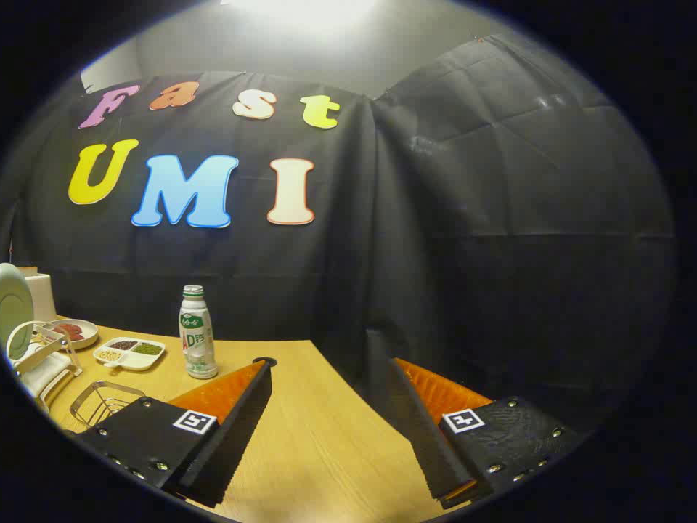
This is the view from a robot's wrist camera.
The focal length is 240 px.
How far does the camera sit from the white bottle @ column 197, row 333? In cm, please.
Roughly 33.6 cm from the viewpoint.
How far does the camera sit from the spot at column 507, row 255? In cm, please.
Roughly 49.6 cm from the viewpoint.
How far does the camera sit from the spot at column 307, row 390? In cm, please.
Roughly 30.9 cm from the viewpoint.
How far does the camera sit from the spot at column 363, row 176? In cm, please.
Roughly 92.6 cm from the viewpoint.
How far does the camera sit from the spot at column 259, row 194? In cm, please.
Roughly 76.2 cm from the viewpoint.
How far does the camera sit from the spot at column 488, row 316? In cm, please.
Roughly 51.7 cm from the viewpoint.
